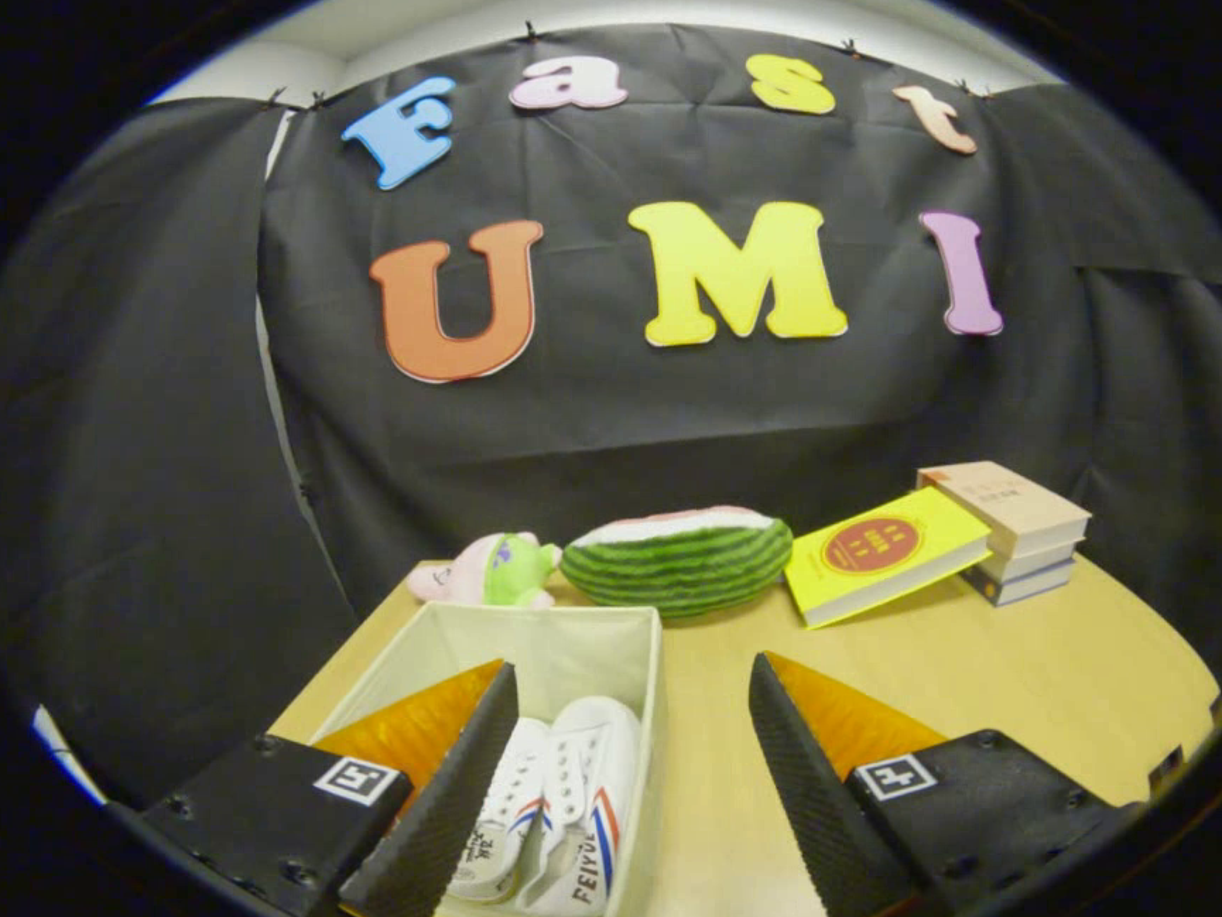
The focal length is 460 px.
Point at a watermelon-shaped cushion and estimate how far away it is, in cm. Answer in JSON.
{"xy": [681, 557], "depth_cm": 51.5}
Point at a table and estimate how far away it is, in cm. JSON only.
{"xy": [985, 677], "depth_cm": 34.4}
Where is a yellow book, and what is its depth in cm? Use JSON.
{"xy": [883, 553], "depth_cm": 52.4}
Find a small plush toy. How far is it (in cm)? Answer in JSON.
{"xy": [490, 567], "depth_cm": 54.4}
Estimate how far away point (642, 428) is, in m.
0.759
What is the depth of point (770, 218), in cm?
64.2
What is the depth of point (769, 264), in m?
0.672
